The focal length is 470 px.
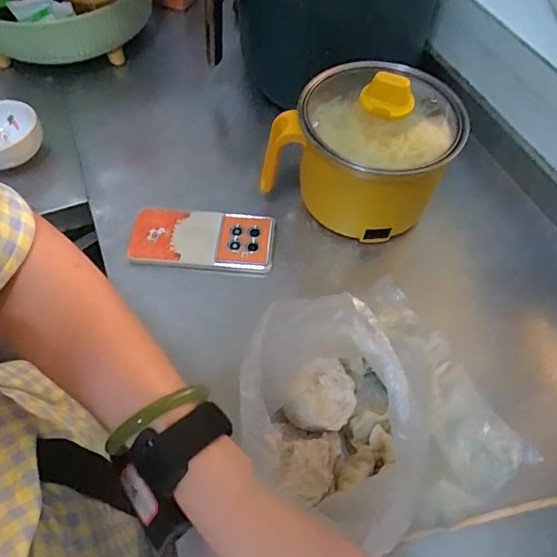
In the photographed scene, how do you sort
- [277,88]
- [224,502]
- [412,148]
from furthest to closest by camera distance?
[277,88] > [412,148] > [224,502]

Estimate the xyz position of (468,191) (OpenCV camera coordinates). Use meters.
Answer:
(0.258, -0.119, 0.642)

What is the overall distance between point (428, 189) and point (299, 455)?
0.31 metres

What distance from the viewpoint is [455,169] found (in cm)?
66.1

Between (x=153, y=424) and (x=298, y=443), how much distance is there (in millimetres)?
150

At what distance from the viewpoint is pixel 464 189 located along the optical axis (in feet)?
2.11

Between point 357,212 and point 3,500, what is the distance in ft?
1.46

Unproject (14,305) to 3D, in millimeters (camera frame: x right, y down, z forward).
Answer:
(-152, 15, 271)

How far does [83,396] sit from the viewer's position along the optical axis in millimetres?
290

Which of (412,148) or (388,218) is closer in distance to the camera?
(412,148)

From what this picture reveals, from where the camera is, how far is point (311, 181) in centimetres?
54.6

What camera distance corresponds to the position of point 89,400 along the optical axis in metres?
0.29

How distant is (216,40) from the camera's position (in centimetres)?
66.5

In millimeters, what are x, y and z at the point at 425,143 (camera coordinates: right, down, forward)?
(159, -146, 511)

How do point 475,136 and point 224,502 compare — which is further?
point 475,136

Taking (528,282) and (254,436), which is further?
(528,282)

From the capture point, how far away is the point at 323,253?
56.6 centimetres

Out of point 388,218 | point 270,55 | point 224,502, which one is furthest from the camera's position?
point 270,55

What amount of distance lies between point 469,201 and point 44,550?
1.947ft

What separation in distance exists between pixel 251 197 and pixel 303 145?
0.481ft

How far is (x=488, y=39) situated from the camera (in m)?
0.74

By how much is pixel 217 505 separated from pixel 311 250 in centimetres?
35.1

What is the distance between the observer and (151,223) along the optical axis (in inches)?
21.94
